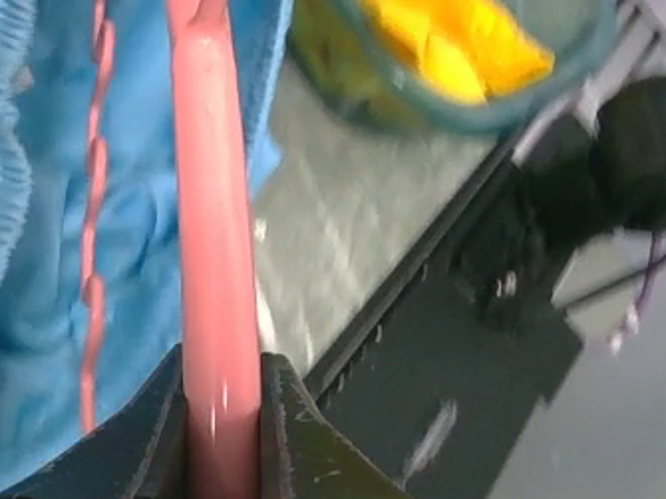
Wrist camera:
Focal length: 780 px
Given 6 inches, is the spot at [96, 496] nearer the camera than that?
Yes.

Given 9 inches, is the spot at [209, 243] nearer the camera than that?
Yes.

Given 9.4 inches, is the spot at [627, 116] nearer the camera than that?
No.

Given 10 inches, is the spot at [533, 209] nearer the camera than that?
No.

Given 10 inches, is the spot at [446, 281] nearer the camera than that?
No.

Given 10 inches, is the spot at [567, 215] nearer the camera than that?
No.

